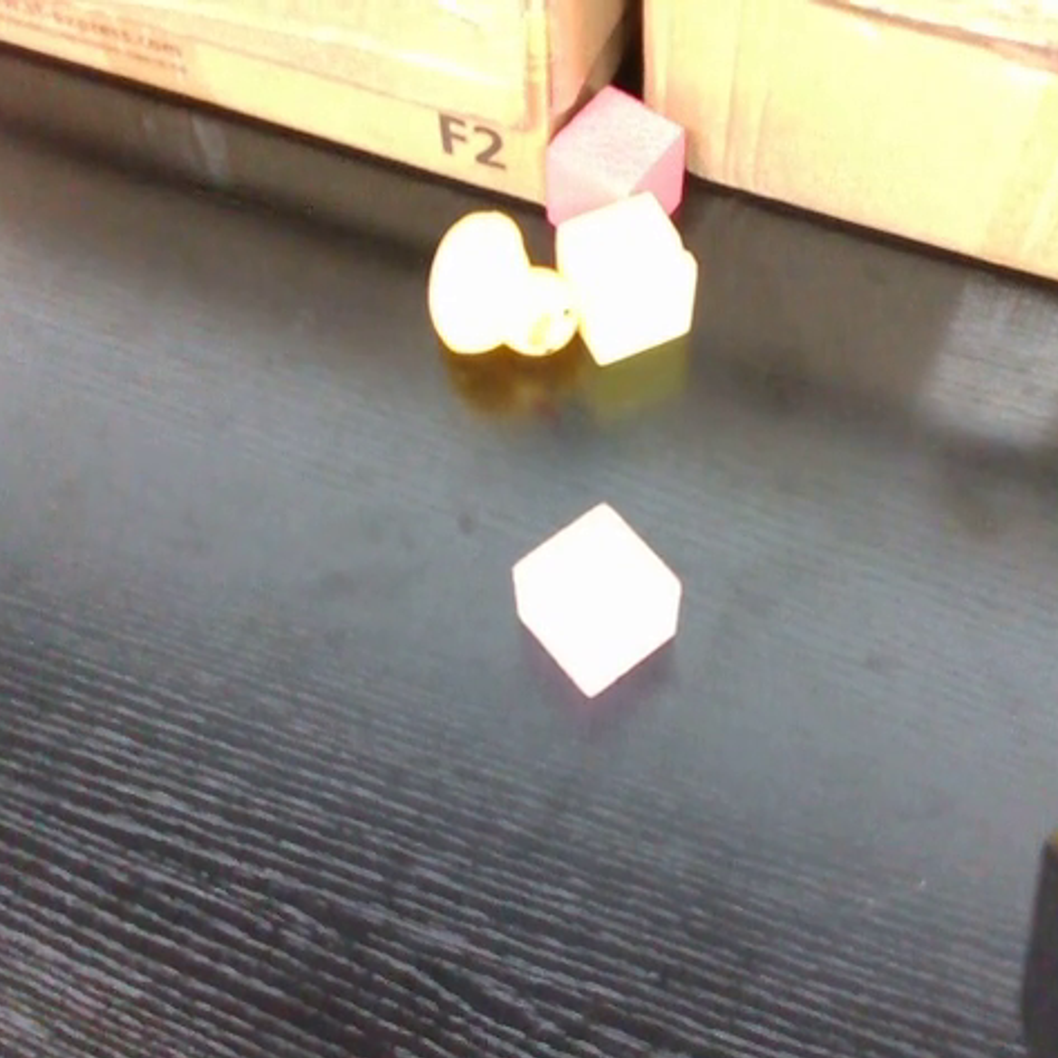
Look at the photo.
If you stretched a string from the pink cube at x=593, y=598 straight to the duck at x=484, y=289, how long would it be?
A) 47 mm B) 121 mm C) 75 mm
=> B)
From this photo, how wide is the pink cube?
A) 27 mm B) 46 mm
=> B)
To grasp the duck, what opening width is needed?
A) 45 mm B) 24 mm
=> A)
